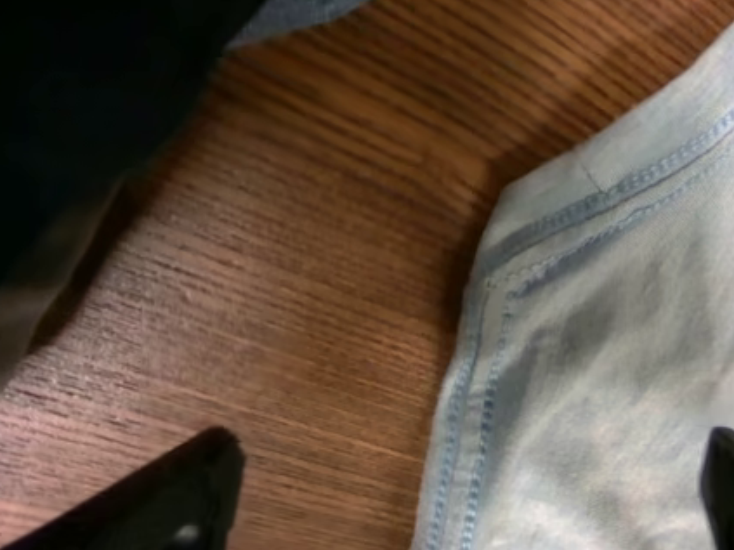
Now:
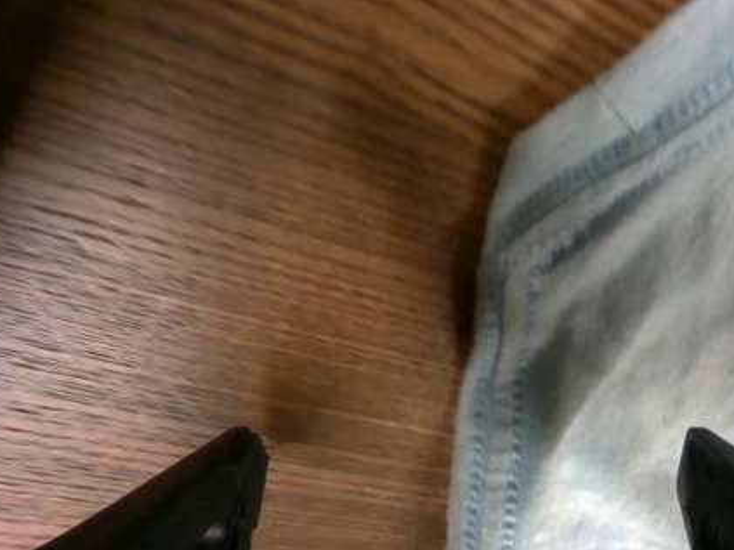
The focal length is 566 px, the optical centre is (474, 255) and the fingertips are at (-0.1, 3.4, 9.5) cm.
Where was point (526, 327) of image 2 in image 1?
[499, 343]
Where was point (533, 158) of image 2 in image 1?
[519, 203]
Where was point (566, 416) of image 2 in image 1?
[529, 425]
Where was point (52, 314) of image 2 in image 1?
[152, 346]
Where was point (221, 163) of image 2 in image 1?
[301, 239]
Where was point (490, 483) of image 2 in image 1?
[456, 479]
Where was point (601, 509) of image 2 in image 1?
[554, 521]
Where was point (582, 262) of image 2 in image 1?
[550, 293]
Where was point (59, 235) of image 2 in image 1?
[170, 284]
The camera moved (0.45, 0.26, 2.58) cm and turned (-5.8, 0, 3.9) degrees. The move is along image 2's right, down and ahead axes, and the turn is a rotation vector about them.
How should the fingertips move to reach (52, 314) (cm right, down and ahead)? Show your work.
Same point in image 1: (152, 346)
Lens distortion: small
With the camera's turn undone = (152, 346) rotated by (5.8, 0, -3.9) degrees = (161, 309)
Disparity in x = 161 - 52 = 109 px
Pixels from centre = 161 - 474 = -313 px
Depth = (focal length * move right - pixels from centre * move ahead) / disparity = (566 * 0.45 - (-313) * 2.58) / 109 = (254.7 - (-807.54)) / 109 = 1062.24 / 109 = 9.7 cm
Right of the camera = (x - centre x) * depth / focal length = (52 - 474) * 9.7 / 566 = -7.2 cm
Down from the camera = (y - centre y) * depth / focal length = (314 - 255) * 9.7 / 566 = 1.0 cm
Offset = (right, down, depth) - fingertips = (-7.2, 1.0, 9.7) - (-0.1, 3.4, 9.5) = (-7.1, -2.4, 0.2) cm
Between the fingers? no
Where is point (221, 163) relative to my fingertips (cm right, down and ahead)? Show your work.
Same point in image 1: (301, 239)
Lens distortion: small
With the camera's turn undone = (301, 239) rotated by (5.8, 0, -3.9) degrees = (297, 193)
Disparity in x = 297 - 221 = 76 px
Pixels from centre = 297 - 474 = -177 px
Depth = (focal length * move right - pixels from centre * move ahead) / disparity = (566 * 0.45 - (-177) * 2.58) / 76 = (254.7 - (-456.66)) / 76 = 711.36 / 76 = 9.4 cm
Right of the camera = (x - centre x) * depth / focal length = (221 - 474) * 9.4 / 566 = -4.2 cm
Down from the camera = (y - centre y) * depth / focal length = (163 - 255) * 9.4 / 566 = -1.5 cm
Offset = (right, down, depth) - fingertips = (-4.2, -1.5, 9.4) - (-0.1, 3.4, 9.5) = (-4.1, -4.9, -0.1) cm
Between the fingers? no
